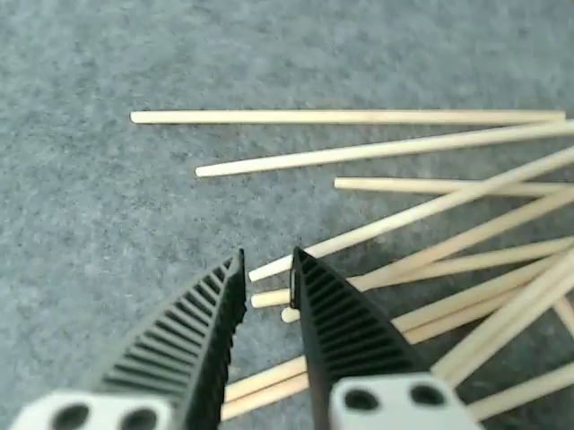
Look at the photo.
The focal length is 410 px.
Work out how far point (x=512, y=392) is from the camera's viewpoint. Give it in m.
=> 0.136 m
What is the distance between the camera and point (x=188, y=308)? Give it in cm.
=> 9.9 cm
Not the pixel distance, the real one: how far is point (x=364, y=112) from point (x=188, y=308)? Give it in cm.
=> 11.2 cm
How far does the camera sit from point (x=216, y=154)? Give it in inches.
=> 7.0 in
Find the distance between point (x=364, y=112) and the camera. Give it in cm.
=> 17.0 cm
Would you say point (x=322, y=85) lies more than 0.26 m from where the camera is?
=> Nope
